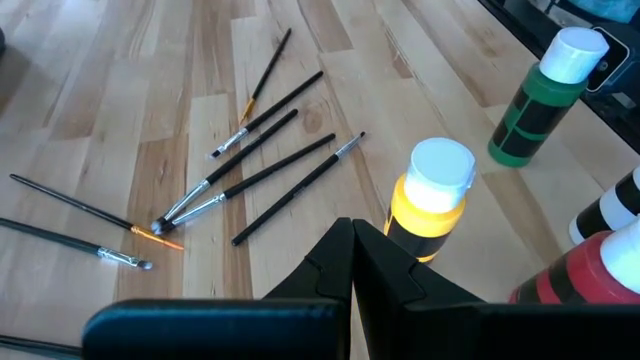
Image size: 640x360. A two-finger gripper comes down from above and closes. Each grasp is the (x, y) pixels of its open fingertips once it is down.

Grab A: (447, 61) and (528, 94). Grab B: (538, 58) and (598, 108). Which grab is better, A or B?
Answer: B

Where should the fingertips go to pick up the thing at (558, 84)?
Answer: [[509, 68], [600, 102]]

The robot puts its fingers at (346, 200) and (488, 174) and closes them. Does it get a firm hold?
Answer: Yes

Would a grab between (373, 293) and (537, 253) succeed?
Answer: No

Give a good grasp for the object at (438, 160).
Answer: [[373, 182], [482, 228]]

